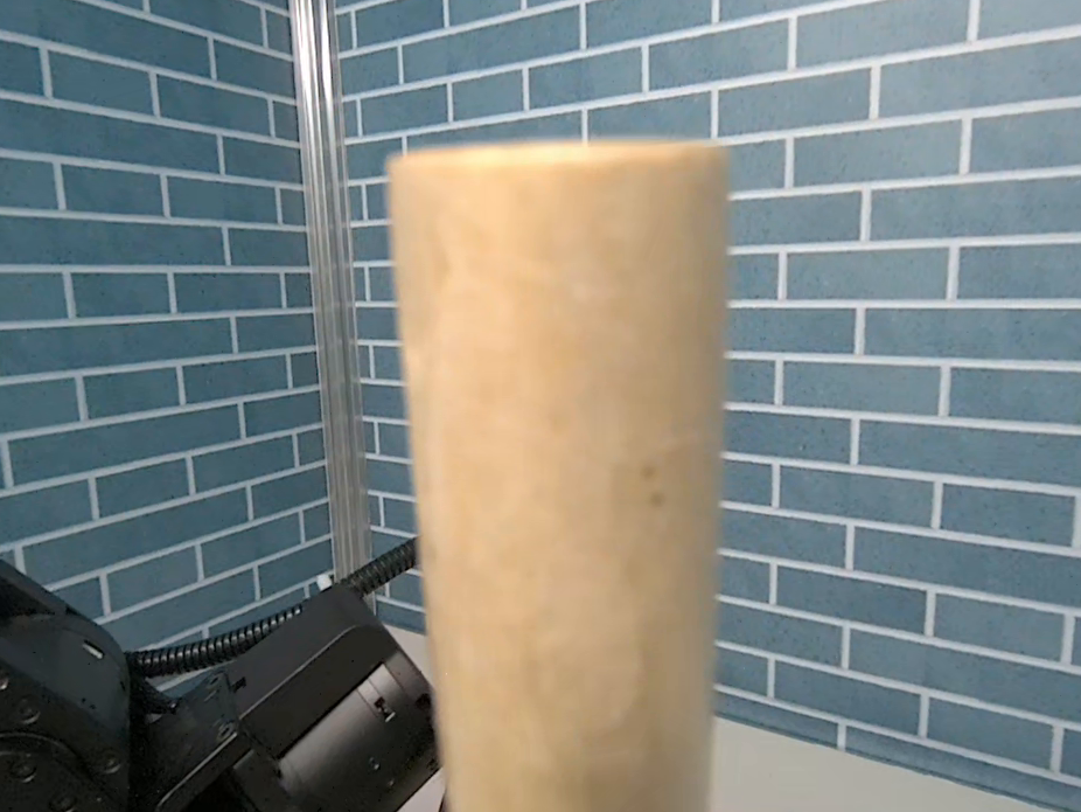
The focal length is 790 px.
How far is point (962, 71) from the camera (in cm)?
55.0
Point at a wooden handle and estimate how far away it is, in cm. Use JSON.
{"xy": [558, 247], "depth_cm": 4.9}
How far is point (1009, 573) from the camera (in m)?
0.586
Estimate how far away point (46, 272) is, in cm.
64.8
